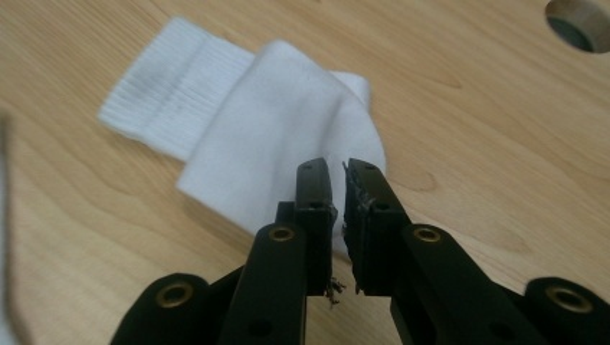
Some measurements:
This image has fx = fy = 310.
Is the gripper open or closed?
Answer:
Nearly closed, with a small gap
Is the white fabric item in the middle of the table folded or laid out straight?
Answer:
Folded over
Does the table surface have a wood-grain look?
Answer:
Yes, it does
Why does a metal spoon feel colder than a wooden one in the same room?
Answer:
Metal conducts heat away from your hand faster than wood does.
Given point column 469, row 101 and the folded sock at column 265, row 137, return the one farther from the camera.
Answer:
Point column 469, row 101
